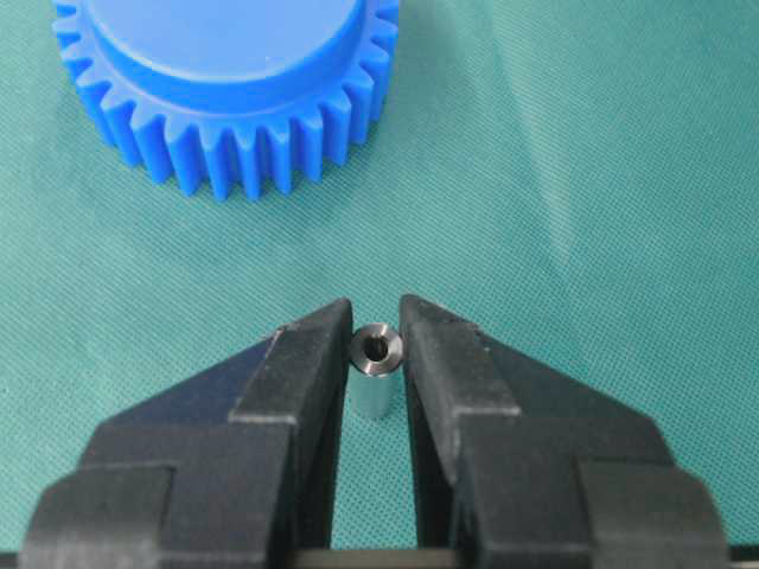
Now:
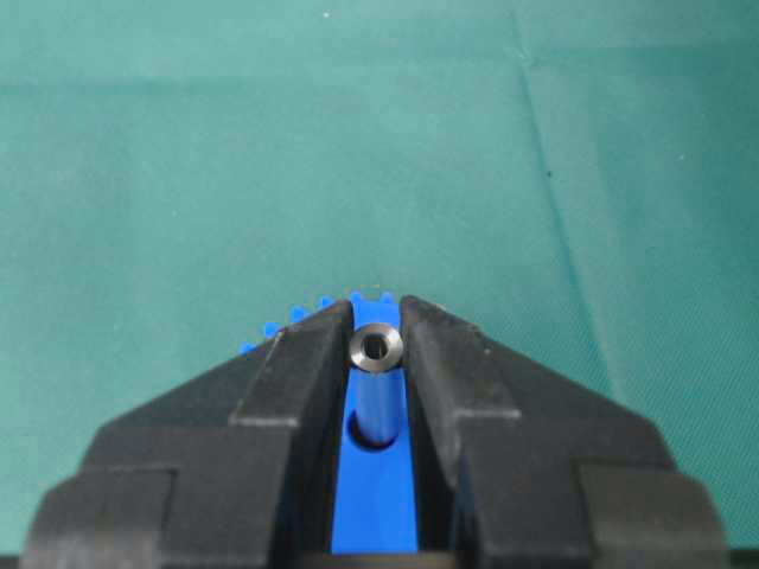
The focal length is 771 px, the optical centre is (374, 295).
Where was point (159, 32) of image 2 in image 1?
out of view
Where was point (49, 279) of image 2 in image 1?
out of view
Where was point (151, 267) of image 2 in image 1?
out of view
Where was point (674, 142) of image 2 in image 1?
out of view
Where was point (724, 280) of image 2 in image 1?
out of view
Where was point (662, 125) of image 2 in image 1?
out of view
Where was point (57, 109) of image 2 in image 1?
out of view
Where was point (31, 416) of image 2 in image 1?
out of view
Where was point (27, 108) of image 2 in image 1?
out of view
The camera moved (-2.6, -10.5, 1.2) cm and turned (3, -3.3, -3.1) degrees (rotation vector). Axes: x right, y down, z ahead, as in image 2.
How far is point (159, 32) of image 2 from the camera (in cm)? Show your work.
Same point in image 1: out of view, so can't triangulate
Depth ≈ 28.0 cm
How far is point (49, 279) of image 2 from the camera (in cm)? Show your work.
Same point in image 1: out of view, so can't triangulate
Depth ≈ 24.0 cm
